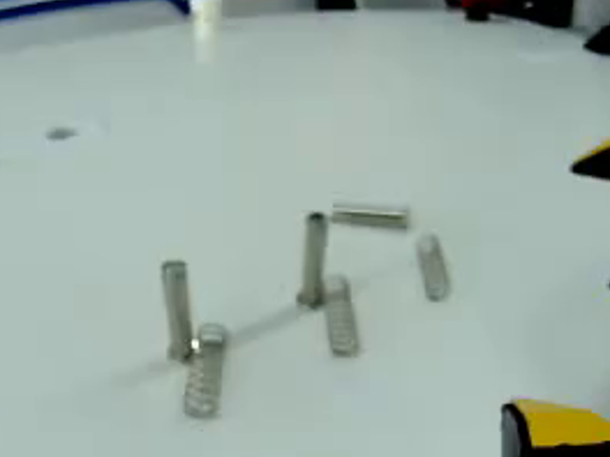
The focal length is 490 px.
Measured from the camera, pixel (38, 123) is 51 cm away.
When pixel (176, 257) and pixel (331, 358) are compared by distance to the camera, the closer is pixel (331, 358).
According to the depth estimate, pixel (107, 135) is 48 cm from the camera.
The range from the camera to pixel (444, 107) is 61 cm.
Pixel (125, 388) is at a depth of 22 cm.
